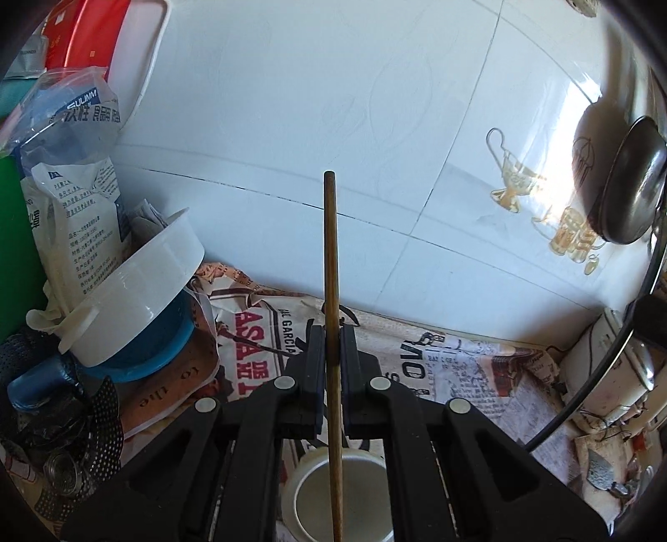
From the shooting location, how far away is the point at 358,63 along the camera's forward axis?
0.18 meters

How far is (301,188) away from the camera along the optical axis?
0.835 ft

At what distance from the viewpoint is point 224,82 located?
0.608 feet

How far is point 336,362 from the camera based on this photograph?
112mm

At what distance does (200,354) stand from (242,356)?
0.06 m

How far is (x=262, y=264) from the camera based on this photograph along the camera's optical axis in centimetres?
31.0

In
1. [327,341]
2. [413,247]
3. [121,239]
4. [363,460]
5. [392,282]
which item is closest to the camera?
[327,341]

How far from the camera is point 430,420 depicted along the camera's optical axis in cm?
6.4

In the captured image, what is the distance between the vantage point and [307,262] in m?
0.31

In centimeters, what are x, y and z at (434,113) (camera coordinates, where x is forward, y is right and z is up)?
(20.1, 9.7, 15.0)

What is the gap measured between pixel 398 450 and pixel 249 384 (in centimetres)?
25.1

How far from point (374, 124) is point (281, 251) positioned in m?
0.17

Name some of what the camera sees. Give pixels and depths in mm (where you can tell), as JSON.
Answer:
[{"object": "blue container", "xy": [161, 345], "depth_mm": 202}, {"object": "dark pan", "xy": [630, 184]}, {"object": "white tiled wall", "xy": [334, 104], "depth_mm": 203}, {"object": "brown wooden chopstick", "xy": [330, 250], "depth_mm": 138}, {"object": "newspaper-print cloth", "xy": [459, 367], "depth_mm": 368}, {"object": "white cup", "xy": [300, 471], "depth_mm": 131}]

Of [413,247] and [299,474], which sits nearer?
[299,474]

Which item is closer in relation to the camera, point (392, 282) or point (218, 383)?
point (218, 383)

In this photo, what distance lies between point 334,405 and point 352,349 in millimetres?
41

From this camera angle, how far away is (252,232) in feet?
0.94

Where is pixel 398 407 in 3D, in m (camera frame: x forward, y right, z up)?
(0.068, 0.019, -0.042)
